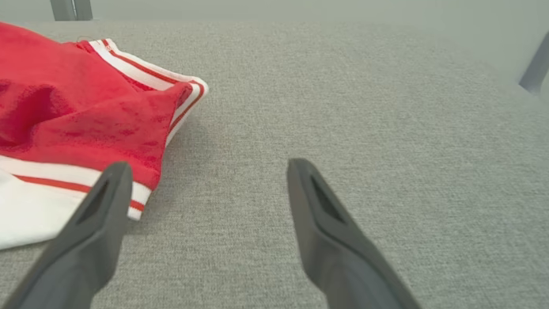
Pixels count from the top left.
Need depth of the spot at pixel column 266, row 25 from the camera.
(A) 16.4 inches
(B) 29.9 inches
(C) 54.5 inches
(A) 16.4 inches
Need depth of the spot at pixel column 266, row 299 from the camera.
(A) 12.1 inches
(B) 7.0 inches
(B) 7.0 inches
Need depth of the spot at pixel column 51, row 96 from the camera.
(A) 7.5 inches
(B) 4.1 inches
(A) 7.5 inches
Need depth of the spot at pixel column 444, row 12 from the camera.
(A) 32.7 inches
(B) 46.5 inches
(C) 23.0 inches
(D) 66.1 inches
(A) 32.7 inches
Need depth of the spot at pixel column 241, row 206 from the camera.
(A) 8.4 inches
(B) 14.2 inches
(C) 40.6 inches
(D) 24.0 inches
(A) 8.4 inches
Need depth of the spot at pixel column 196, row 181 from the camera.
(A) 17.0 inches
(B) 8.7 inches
(B) 8.7 inches
